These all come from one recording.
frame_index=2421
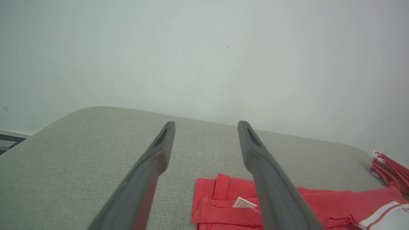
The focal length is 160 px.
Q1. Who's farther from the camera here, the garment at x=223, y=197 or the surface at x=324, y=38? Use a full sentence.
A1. Of the garment at x=223, y=197 and the surface at x=324, y=38, the one with the larger depth is the surface at x=324, y=38.

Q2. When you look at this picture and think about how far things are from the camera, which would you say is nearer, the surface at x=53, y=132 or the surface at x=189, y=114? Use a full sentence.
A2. Of the surface at x=53, y=132 and the surface at x=189, y=114, the one in front from the camera's view is the surface at x=53, y=132.

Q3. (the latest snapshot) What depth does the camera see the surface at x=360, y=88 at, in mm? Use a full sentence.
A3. The image puts the surface at x=360, y=88 at a depth of 655mm.

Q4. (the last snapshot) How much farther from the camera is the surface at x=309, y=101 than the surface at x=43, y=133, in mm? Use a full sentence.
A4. The surface at x=309, y=101 is farther from the camera than the surface at x=43, y=133 by 348mm.

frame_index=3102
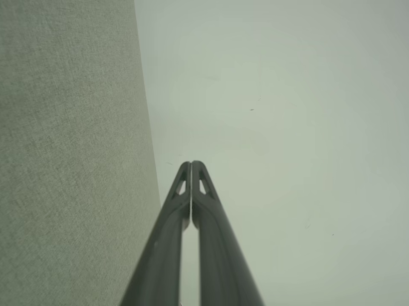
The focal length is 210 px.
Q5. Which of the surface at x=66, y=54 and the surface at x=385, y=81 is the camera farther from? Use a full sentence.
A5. Between the surface at x=385, y=81 and the surface at x=66, y=54, the one that lies farther from the camera is the surface at x=385, y=81.

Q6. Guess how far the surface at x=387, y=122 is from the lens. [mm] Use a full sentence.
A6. In camera coordinates, the surface at x=387, y=122 has a depth of 510mm.

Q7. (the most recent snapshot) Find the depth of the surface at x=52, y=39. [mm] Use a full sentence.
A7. The estimated depth of the surface at x=52, y=39 from the camera is 174mm.

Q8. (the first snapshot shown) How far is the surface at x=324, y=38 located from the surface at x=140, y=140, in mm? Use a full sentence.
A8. The distance of the surface at x=324, y=38 from the surface at x=140, y=140 is about 718mm.

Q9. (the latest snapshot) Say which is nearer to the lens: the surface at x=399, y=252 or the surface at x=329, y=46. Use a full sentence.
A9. Looking at the surface at x=399, y=252 and the surface at x=329, y=46, the camera sits closer to the surface at x=329, y=46.

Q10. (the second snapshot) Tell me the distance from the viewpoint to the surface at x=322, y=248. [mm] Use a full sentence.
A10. The image puts the surface at x=322, y=248 at a depth of 657mm.

